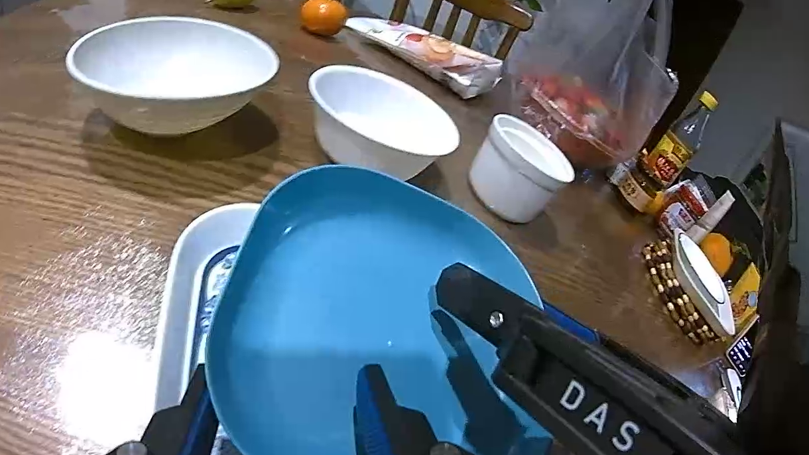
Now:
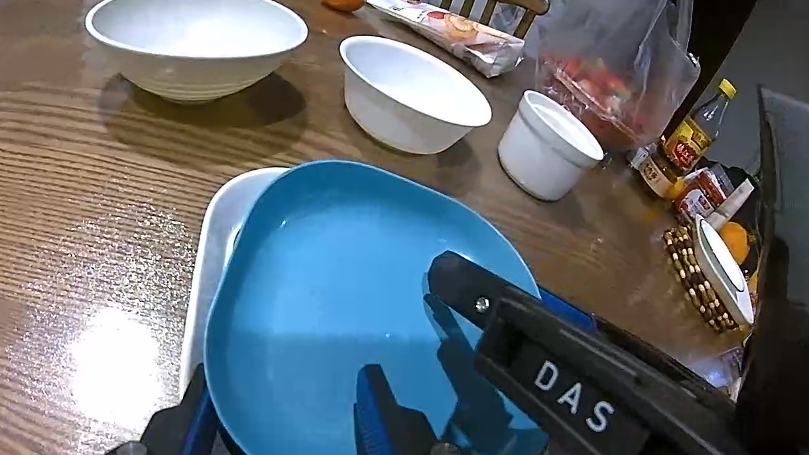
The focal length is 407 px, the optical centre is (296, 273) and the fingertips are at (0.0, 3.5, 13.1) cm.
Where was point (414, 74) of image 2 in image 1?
[381, 105]
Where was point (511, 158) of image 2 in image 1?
[481, 183]
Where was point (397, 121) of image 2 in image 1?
[362, 154]
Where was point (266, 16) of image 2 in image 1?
[239, 51]
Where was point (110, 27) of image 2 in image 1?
[88, 65]
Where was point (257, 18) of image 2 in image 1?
[230, 53]
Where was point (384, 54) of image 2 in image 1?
[354, 84]
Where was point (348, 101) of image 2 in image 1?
[318, 132]
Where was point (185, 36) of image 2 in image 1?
[158, 74]
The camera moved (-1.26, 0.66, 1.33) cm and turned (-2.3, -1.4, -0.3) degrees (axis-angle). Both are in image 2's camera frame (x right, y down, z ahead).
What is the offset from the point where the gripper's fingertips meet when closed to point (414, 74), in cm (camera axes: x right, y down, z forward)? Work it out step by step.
Match in image 1: (381, 105)
Lens distortion: too large to triangulate
Depth ≈ 29.1 cm
Right of the camera ≈ 9.5 cm
Down from the camera ≈ -16.1 cm
From the fingertips = (right, down, depth) - fingertips = (9.5, -16.1, 29.1) - (0.0, 3.5, 13.1) = (9.5, -19.6, 16.0) cm
Would the fingertips close on that exact spot? no
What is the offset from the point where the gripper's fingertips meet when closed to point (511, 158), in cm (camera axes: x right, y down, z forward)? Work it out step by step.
Match in image 1: (481, 183)
Lens distortion: too large to triangulate
Depth ≈ 28.6 cm
Right of the camera ≈ 17.3 cm
Down from the camera ≈ -9.2 cm
From the fingertips = (right, down, depth) - fingertips = (17.3, -9.2, 28.6) - (0.0, 3.5, 13.1) = (17.3, -12.7, 15.5) cm
Would the fingertips close on that exact spot? no
